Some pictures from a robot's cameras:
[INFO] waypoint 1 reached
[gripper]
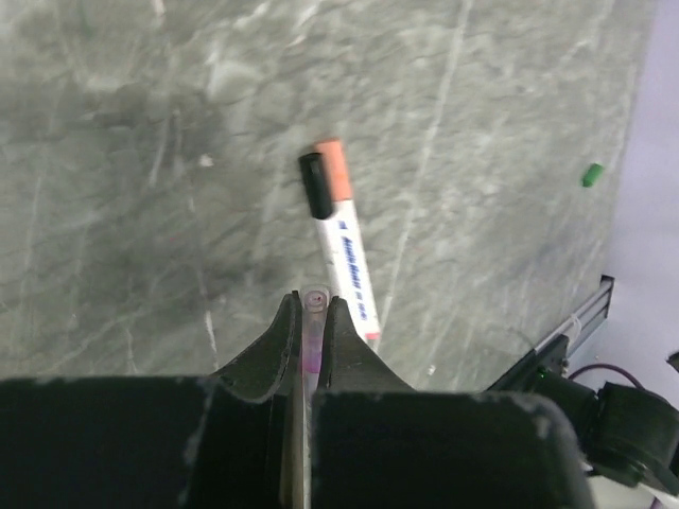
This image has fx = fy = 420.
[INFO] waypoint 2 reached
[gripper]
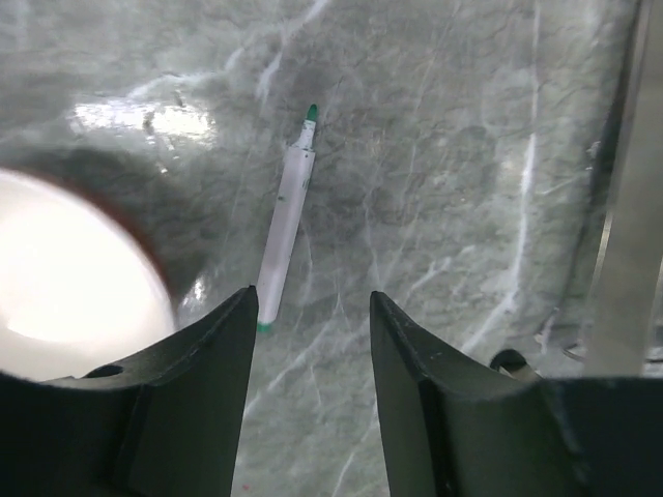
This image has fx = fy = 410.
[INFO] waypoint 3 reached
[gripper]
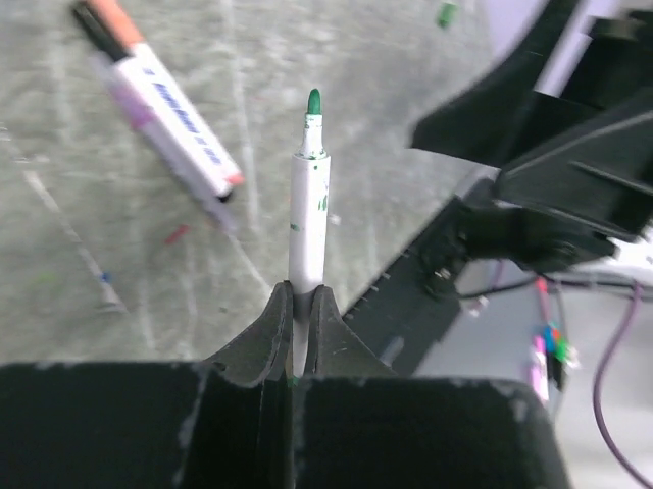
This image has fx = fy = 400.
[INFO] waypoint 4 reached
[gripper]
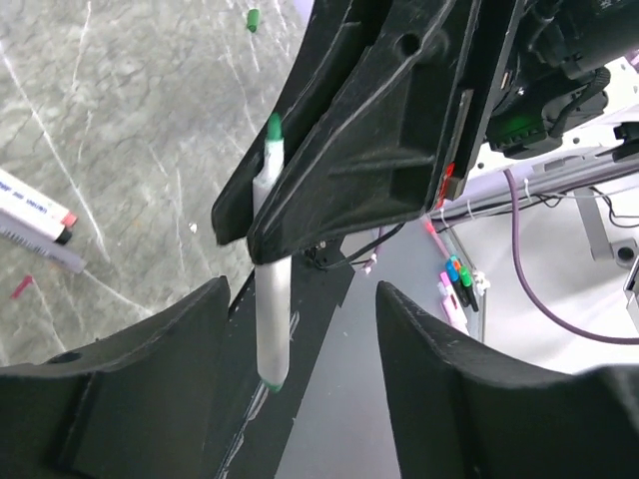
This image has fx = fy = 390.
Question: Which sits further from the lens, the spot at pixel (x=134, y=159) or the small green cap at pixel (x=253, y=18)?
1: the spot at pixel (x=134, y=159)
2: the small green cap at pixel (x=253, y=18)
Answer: 2

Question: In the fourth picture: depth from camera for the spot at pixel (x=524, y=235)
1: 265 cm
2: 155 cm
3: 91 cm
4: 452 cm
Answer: 3

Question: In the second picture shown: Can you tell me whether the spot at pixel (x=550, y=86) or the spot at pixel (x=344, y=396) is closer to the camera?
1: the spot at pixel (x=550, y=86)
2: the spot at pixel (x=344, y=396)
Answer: 1

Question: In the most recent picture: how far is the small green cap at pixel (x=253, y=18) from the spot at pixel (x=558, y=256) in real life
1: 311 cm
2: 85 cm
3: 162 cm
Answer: 2

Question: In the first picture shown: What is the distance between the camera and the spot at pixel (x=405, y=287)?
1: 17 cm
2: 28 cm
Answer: 2

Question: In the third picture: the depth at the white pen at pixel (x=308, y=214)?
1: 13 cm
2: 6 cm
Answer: 1

